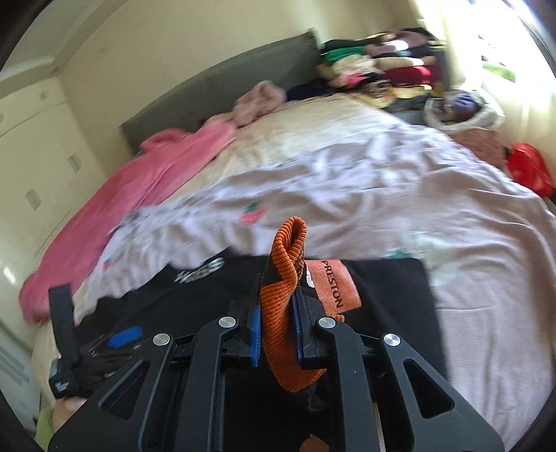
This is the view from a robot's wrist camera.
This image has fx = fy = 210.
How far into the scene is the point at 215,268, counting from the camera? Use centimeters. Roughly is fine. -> approximately 33 centimeters
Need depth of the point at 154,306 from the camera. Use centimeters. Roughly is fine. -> approximately 32 centimeters
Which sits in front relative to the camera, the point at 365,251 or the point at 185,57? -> the point at 365,251
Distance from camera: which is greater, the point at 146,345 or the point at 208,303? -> the point at 208,303
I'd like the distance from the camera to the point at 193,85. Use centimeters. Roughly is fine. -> approximately 155 centimeters
